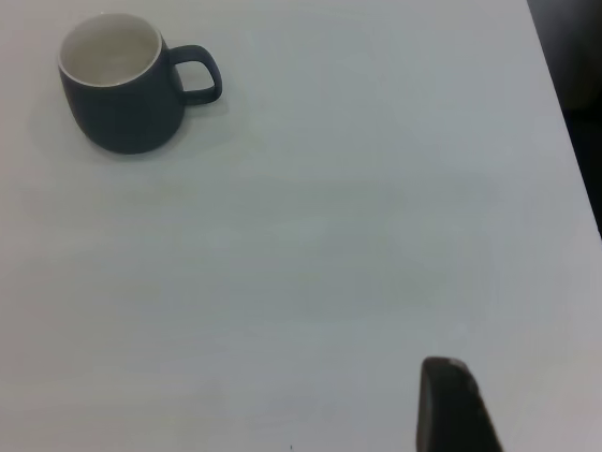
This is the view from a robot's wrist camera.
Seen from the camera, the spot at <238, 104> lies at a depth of 57.6cm.
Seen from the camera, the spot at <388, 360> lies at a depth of 47.1cm.
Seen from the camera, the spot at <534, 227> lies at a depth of 51.9cm.
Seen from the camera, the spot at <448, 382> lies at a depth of 11.3cm.
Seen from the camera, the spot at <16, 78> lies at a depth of 59.0cm.
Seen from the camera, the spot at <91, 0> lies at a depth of 63.5cm.
